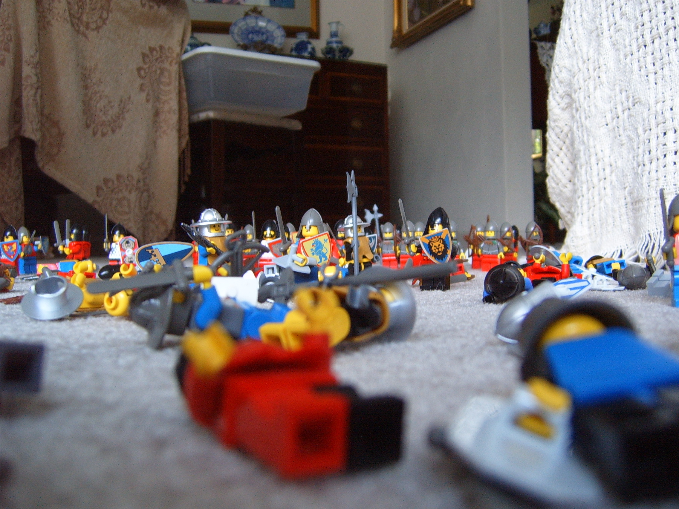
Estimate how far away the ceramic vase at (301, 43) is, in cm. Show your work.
Opposite edges: (290, 52), (316, 52)
Actual size ≈ 11.9 cm
Size in pixels = 316 - 290 = 26 px
Focal length ≈ 720 px
Distance from the camera = focal length × actual size / size in pixels = 720 × 11.9 / 26 = 329.5 cm
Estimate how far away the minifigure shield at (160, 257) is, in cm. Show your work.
Opposite edges: (134, 258), (192, 248)
Actual size ≈ 2.7 cm
Size in pixels = √((192 - 134)² + (258 - 248)²) = 59 px
Distance from the camera = focal length × actual size / size in pixels = 720 × 2.7 / 59 = 32.9 cm
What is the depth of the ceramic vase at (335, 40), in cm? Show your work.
Opposite edges: (337, 21), (337, 59)
Actual size ≈ 17.7 cm
Size in pixels = 59 - 21 = 38 px
Distance from the camera = focal length × actual size / size in pixels = 720 × 17.7 / 38 = 335.4 cm
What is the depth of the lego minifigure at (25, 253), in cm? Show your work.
Opposite edges: (25, 226), (26, 275)
Actual size ≈ 4.5 cm
Size in pixels = √((26 - 25)² + (275 - 226)²) = 49 px
Distance from the camera = focal length × actual size / size in pixels = 720 × 4.5 / 49 = 66.1 cm
